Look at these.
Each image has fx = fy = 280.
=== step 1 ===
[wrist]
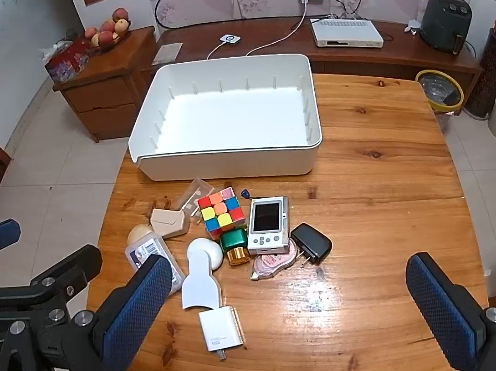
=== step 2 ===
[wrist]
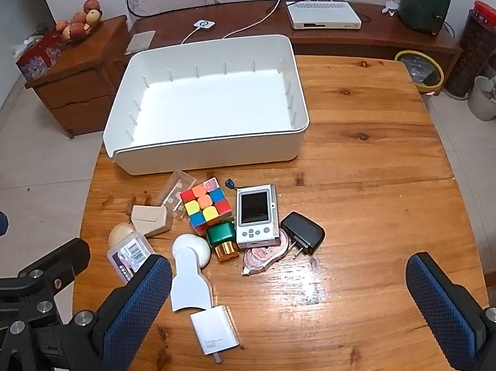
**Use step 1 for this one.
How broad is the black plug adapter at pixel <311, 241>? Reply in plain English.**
I'd put it at 4.0 cm.

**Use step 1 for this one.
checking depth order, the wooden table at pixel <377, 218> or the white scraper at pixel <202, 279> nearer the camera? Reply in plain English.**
Pretty sure it's the white scraper.

